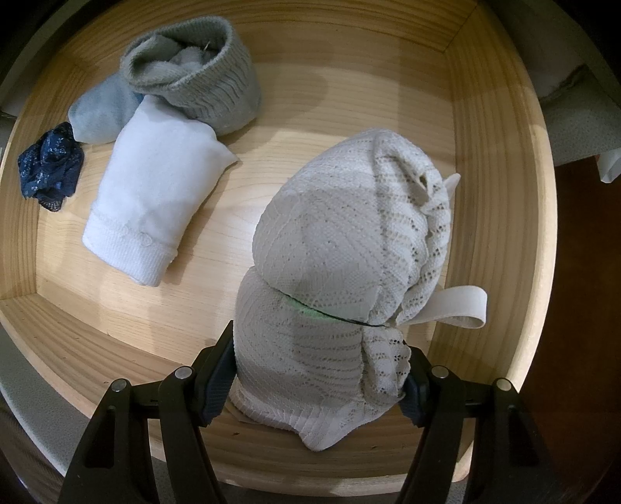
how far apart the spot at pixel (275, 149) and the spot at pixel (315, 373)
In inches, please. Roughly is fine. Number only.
5
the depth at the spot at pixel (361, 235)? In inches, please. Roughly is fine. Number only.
3
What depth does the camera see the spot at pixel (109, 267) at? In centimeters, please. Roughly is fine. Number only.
15
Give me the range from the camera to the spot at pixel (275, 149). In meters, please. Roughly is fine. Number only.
0.15
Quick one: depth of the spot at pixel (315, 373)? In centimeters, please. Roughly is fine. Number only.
8
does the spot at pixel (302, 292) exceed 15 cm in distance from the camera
no
